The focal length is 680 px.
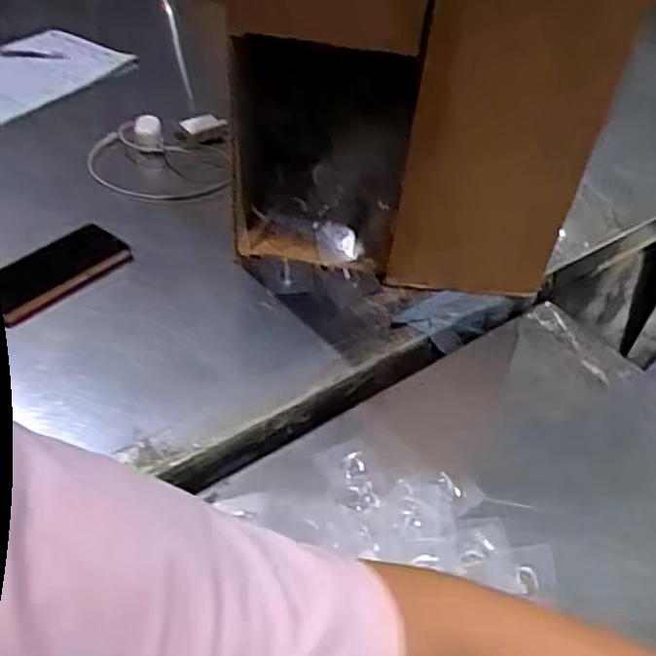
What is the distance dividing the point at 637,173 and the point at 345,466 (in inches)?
38.06

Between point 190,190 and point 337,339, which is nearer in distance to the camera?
point 337,339

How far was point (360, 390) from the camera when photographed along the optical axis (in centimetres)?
70.0

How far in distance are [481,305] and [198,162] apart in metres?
0.443

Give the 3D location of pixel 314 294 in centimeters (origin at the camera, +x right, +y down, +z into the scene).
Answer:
(-1.5, -3.8, 77.5)

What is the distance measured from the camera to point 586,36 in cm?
79.1

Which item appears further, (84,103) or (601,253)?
(84,103)

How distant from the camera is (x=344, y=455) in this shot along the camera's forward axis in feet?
2.116

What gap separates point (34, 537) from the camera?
0.612 ft

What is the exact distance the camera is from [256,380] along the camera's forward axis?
26.80 inches

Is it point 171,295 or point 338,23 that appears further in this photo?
point 171,295

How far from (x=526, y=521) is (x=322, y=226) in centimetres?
40.2

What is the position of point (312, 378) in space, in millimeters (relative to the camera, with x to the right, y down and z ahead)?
(-15, 51, 682)

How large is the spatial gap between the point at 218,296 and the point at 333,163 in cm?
20.5

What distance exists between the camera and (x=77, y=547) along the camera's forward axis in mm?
196

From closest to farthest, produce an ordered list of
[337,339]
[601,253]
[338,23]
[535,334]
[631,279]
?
[338,23], [337,339], [535,334], [601,253], [631,279]

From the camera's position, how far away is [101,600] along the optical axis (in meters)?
0.199

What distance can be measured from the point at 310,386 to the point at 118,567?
0.471 meters

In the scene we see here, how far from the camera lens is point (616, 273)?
1074 mm

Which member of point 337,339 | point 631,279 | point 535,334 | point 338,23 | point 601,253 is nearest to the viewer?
point 338,23

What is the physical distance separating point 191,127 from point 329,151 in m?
0.321

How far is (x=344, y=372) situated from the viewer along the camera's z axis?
2.262ft

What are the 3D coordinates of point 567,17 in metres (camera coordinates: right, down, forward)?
(0.266, -0.345, 0.751)
